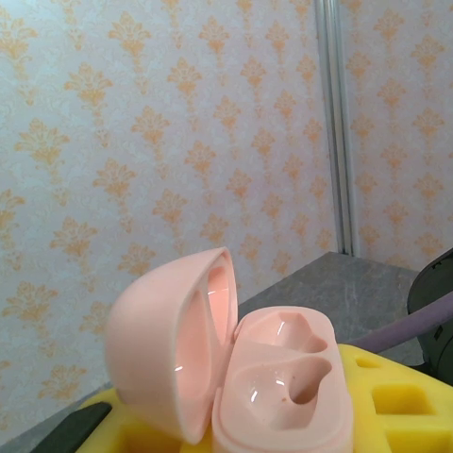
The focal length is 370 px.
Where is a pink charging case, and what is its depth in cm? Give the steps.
Location: (281, 377)
Opposite edges: (106, 350), (338, 350)
Size in the image = 338 - 106 = 232 px
True size ~ 4.0 cm
Distance from the camera = focal length * true size / size in the image = 370 * 4.0 / 232 = 6.4 cm
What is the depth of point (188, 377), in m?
0.063
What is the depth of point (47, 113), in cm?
44.8
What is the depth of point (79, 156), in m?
0.480
